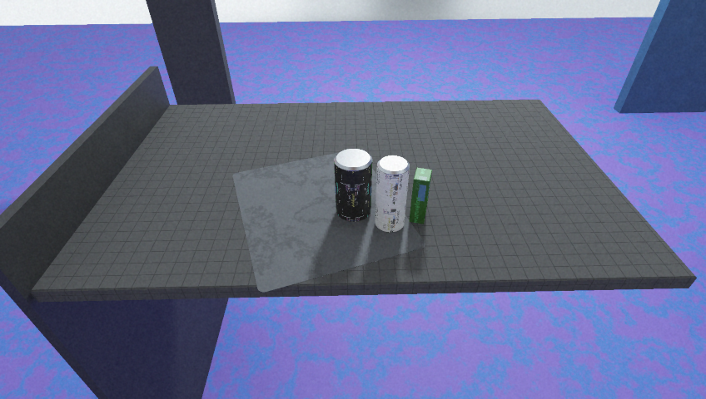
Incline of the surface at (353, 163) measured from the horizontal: 1°
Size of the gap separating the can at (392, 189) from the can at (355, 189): 1.5 cm
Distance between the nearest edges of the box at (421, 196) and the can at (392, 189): 1.0 cm
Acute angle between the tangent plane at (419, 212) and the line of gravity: 0°
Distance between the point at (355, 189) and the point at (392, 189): 7.1 cm
